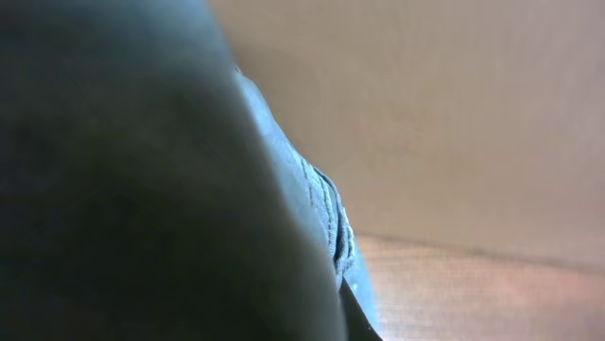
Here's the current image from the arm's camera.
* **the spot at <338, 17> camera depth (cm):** 17.3
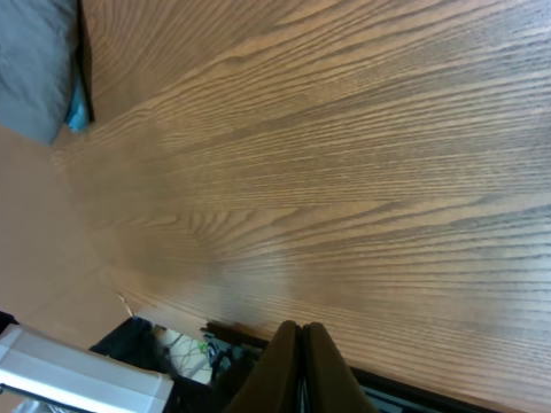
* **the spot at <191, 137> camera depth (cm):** 45.4
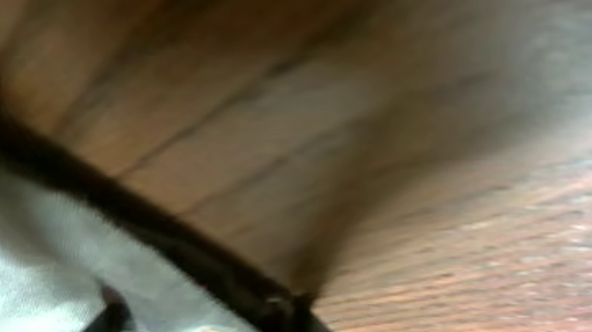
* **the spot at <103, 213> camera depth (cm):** 7.0
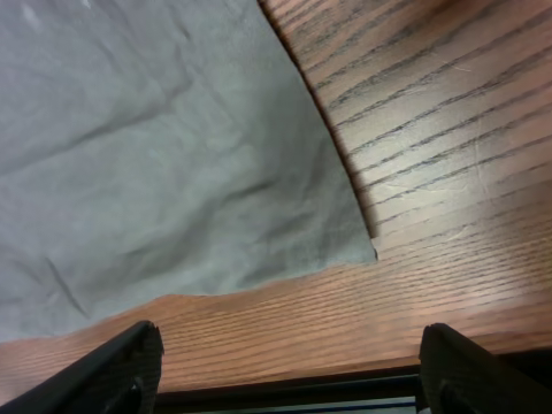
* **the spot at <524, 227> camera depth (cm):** 15.0
